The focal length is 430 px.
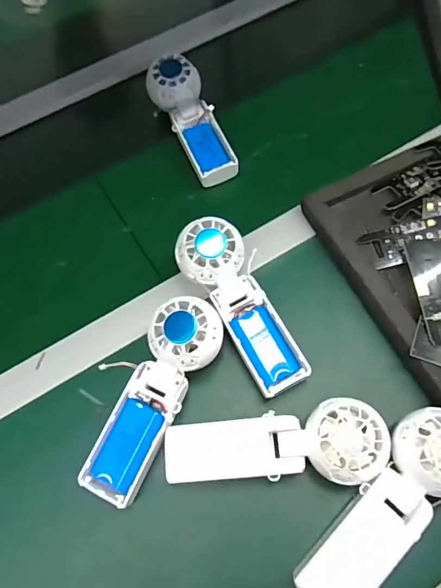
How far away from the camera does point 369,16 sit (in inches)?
23.48

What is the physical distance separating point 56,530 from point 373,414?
272 mm

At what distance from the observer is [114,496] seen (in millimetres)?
340

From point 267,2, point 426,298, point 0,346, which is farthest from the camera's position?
point 267,2

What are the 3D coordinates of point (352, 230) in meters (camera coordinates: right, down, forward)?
(0.133, -0.065, 0.440)

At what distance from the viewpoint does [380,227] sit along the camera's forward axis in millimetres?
435

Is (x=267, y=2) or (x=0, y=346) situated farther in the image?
(x=267, y=2)

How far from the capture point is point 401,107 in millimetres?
525

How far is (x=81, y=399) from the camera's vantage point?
1.296ft

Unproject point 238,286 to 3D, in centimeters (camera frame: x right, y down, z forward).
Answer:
(1.7, -0.7, 40.8)

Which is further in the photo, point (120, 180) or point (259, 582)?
point (120, 180)

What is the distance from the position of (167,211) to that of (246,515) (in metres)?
0.320

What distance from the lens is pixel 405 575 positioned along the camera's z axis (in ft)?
1.099

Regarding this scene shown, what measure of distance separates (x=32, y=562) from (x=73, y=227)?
0.318 metres

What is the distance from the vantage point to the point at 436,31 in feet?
0.295

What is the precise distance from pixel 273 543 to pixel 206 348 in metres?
0.165

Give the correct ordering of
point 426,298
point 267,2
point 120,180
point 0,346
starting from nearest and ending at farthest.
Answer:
point 426,298 → point 0,346 → point 120,180 → point 267,2

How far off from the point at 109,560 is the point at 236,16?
2.161 feet

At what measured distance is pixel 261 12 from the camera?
60.8 centimetres

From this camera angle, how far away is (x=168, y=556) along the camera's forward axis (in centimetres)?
34.8

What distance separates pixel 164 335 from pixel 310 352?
13.5cm

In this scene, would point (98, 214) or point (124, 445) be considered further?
point (98, 214)

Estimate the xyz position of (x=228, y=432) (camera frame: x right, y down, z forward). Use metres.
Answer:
(0.007, 0.115, 0.359)
